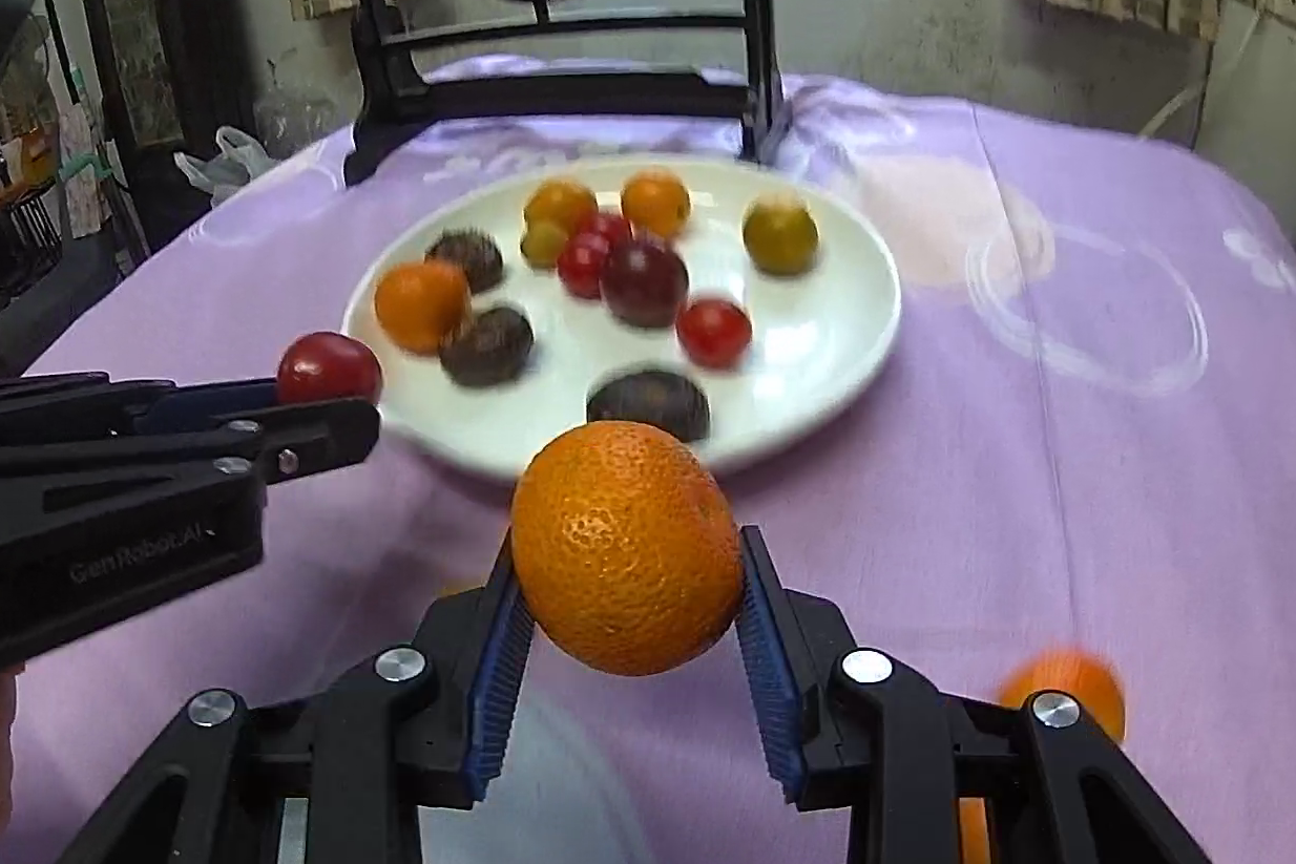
Not the length, the width: how wide is the smooth orange fruit located at column 623, row 534?
Answer:
Approximately 3.6 centimeters.
So how far is the white plate located at column 821, row 344 from the purple cloth located at column 1119, row 440?
Answer:
Approximately 14.1 centimeters.
How much distance separates the camera from the white plate?
Answer:
Approximately 27.7 centimeters.
